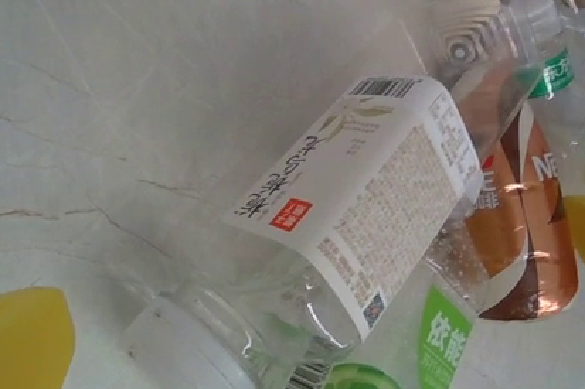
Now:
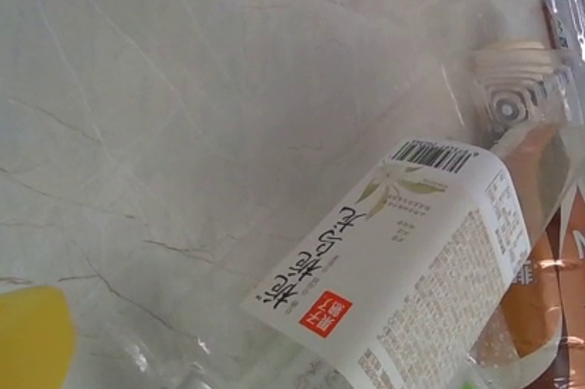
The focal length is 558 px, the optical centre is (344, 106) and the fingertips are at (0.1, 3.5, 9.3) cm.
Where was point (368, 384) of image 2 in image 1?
[329, 264]
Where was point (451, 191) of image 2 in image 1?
[397, 112]
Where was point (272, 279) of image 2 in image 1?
[247, 197]
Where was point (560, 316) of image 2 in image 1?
[525, 234]
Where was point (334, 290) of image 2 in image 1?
[298, 196]
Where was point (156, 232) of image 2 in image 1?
[147, 172]
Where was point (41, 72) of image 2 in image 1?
[33, 36]
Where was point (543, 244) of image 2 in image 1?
[504, 169]
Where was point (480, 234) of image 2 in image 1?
[426, 146]
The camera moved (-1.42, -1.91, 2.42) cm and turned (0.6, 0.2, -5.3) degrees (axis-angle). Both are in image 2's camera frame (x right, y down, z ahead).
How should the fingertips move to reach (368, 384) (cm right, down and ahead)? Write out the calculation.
Match in image 1: (329, 264)
Lens distortion: small
Without the rotation = (329, 264) rotated by (-0.6, -0.2, 5.3) degrees = (312, 268)
Disparity in y = 268 - 384 = -116 px
Pixels from centre = 268 - 106 = 162 px
Depth = (focal length · move down - pixels from centre · move ahead) / disparity = (558 · (-1.91) - 162 · 2.42) / (-116) = (-1065.78 - 392.04) / (-116) = -1457.82 / (-116) = 12.6 cm
Right of the camera = (x - centre x) · depth / focal length = (368 - 344) · 12.6 / 558 = 0.5 cm
Down from the camera = (y - centre y) · depth / focal length = (384 - 106) · 12.6 / 558 = 6.3 cm
From the fingertips = (right, down, depth) - fingertips = (0.5, 6.3, 12.6) - (0.1, 3.5, 9.3) = (0.4, 2.8, 3.3) cm
Between the fingers? no
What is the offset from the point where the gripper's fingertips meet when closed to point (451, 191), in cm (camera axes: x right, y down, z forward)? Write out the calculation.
Match in image 1: (397, 112)
Lens distortion: small
Without the rotation = (397, 112) rotated by (-0.6, -0.2, 5.3) degrees = (394, 123)
Disparity in y = 123 - 191 = -68 px
Pixels from centre = 123 - 106 = 17 px
Depth = (focal length · move down - pixels from centre · move ahead) / disparity = (558 · (-1.91) - 17 · 2.42) / (-68) = (-1065.78 - 41.14) / (-68) = -1106.92 / (-68) = 16.3 cm
Right of the camera = (x - centre x) · depth / focal length = (451 - 344) · 16.3 / 558 = 3.1 cm
Down from the camera = (y - centre y) · depth / focal length = (191 - 106) · 16.3 / 558 = 2.5 cm
From the fingertips = (right, down, depth) - fingertips = (3.1, 2.5, 16.3) - (0.1, 3.5, 9.3) = (3.0, -1.0, 7.0) cm
Between the fingers? no
